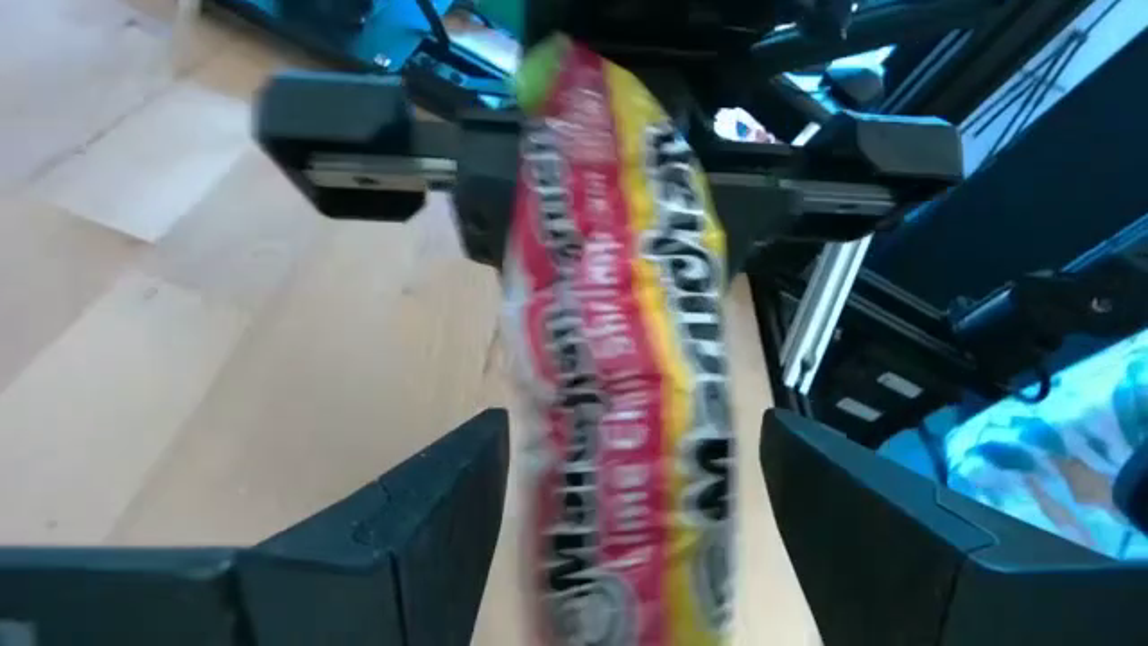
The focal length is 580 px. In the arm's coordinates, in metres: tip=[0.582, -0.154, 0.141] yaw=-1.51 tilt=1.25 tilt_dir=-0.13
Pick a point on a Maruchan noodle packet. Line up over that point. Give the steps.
Maruchan noodle packet: at (617, 341)
Where the gripper would land: (632, 430)
Error right in the picture ≈ -0.009 m
Error up in the picture ≈ 0.010 m
Picture right, in the arm's axes = (cos(yaw), sin(yaw)) = (cos(-1.51), sin(-1.51)) = (0.061, -0.998)
Picture up, in the arm's axes = (-sin(yaw), cos(yaw)) = (0.998, 0.061)
Move = error right × picture right + error up × picture up = -0.009 × (0.061, -0.998) + 0.010 × (0.998, 0.061) = (0.009, 0.010) m
Target = tip + move = (0.582, -0.154) + (0.009, 0.010) = (0.591, -0.144) m
Distance to move = √(0.009² + 0.010²) = 0.013 m
Lined up before moving (within 0.02 m)? 0.013 < 0.02, so yes
